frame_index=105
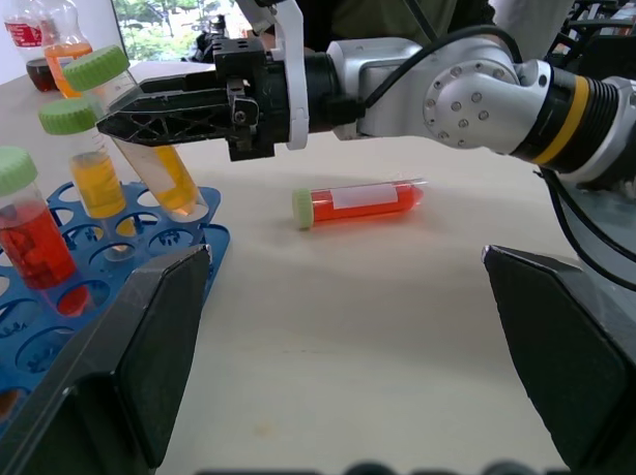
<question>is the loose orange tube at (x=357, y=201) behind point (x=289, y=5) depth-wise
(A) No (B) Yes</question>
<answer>(B) Yes</answer>
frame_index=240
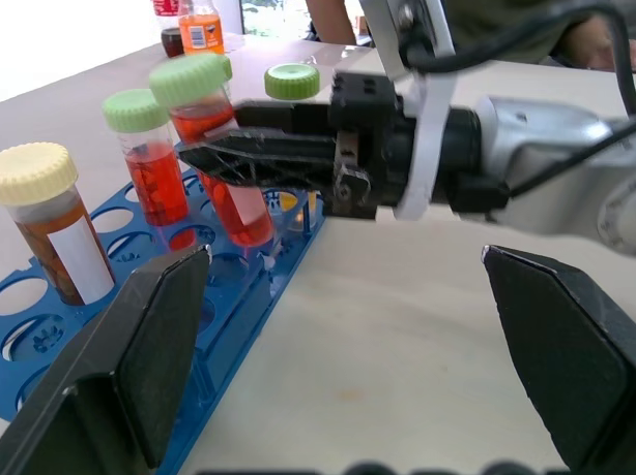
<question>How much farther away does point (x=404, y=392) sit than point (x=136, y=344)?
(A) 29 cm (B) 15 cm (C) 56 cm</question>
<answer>(B) 15 cm</answer>
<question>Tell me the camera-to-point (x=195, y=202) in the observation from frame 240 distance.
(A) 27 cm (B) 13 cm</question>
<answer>(A) 27 cm</answer>
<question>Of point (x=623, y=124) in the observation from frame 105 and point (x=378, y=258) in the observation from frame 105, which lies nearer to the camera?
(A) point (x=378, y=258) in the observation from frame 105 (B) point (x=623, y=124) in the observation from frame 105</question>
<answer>(B) point (x=623, y=124) in the observation from frame 105</answer>
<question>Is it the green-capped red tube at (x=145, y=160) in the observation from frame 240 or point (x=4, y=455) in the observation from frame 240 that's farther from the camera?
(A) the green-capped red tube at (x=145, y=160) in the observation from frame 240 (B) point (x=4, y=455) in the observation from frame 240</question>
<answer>(A) the green-capped red tube at (x=145, y=160) in the observation from frame 240</answer>
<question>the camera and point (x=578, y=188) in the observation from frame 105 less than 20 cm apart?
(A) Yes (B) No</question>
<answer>(B) No</answer>
